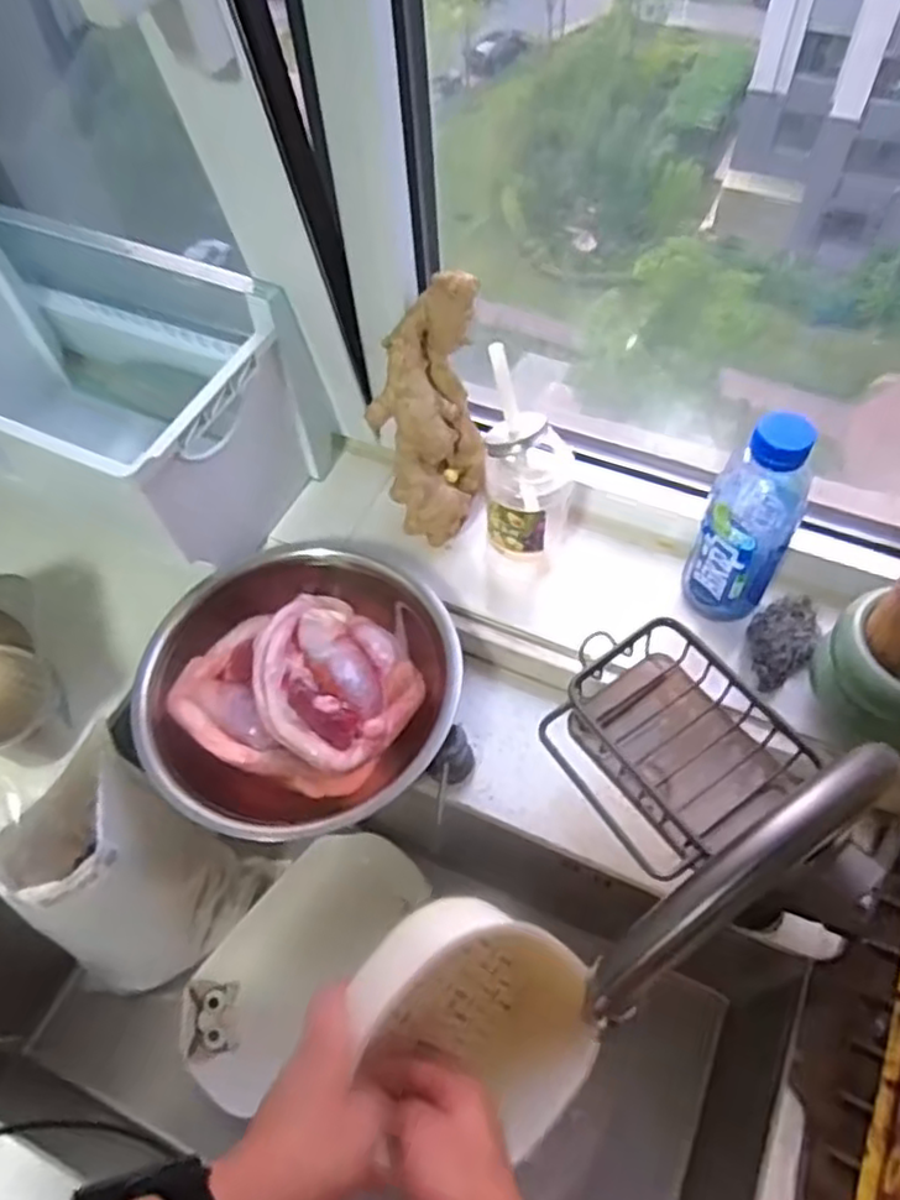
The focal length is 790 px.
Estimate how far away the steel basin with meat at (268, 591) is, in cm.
67.8
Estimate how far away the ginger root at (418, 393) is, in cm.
70.5
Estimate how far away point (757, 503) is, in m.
0.597
